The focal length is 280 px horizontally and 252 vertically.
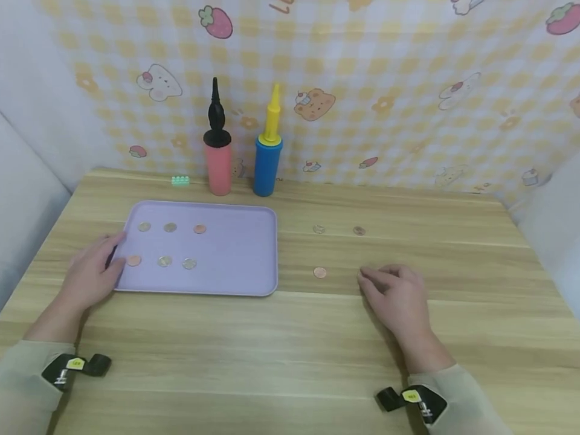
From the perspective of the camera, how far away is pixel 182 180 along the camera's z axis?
62.7cm

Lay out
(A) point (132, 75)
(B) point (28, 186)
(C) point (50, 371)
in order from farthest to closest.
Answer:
1. (B) point (28, 186)
2. (A) point (132, 75)
3. (C) point (50, 371)

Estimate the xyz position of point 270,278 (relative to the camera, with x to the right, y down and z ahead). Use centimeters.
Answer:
(-3.7, 12.3, 51.0)

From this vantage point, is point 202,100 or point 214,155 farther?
point 214,155

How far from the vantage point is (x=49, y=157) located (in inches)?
20.95

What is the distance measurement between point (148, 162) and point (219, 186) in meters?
0.18

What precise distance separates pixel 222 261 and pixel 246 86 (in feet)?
1.12

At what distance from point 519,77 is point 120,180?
78.9 centimetres

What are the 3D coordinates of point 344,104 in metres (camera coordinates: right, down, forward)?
(0.090, -0.210, 0.484)

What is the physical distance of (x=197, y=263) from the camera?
1.685 feet

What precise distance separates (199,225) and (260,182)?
0.17m

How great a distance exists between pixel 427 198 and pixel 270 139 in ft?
1.45

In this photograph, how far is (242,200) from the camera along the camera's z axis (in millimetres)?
639

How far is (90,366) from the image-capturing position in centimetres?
36.6

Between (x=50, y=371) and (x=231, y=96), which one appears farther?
(x=231, y=96)

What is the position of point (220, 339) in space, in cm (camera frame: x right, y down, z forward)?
(-11.1, 21.5, 43.8)

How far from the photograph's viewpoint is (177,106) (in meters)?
0.49

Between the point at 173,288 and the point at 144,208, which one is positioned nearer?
the point at 173,288

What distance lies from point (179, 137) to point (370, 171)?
0.43 m

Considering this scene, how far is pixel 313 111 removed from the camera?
48.8 cm

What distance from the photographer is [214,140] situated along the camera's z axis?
507mm

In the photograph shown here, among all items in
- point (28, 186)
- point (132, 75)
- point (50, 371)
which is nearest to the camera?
point (50, 371)

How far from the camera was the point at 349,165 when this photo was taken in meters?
0.65
